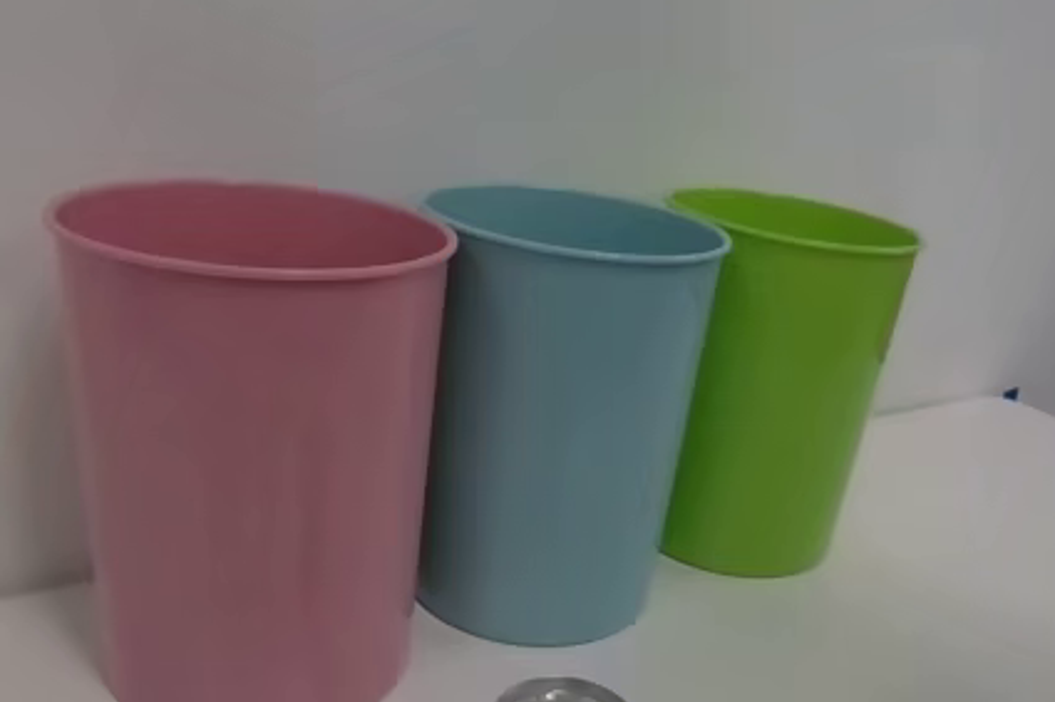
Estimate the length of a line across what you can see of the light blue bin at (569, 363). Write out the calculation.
Physical size: about 26.4 cm
Edges: (569, 644), (578, 195)
Size in pixels = sqrt((578 - 569)^2 + (644 - 195)^2) = 449 px
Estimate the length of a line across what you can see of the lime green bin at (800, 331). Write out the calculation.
Physical size: about 26.1 cm
Edges: (787, 572), (796, 198)
Size in pixels = sqrt((796 - 787)^2 + (572 - 198)^2) = 374 px
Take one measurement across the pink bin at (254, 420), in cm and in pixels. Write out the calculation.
Physical size: about 14.1 cm
Edges: (83, 451), (422, 475)
Size in pixels = sqrt((422 - 83)^2 + (475 - 451)^2) = 340 px
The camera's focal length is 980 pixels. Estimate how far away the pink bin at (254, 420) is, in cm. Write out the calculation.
Distance from the camera = focal length * physical size / size in pixels = 980 * 14.1 / 340 = 40.6 cm
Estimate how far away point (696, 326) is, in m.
0.501
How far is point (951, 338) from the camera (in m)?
0.948
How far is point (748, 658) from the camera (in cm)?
56.5
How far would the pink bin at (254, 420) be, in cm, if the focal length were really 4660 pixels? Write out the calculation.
Distance from the camera = focal length * physical size / size in pixels = 4660 * 14.1 / 340 = 193.3 cm
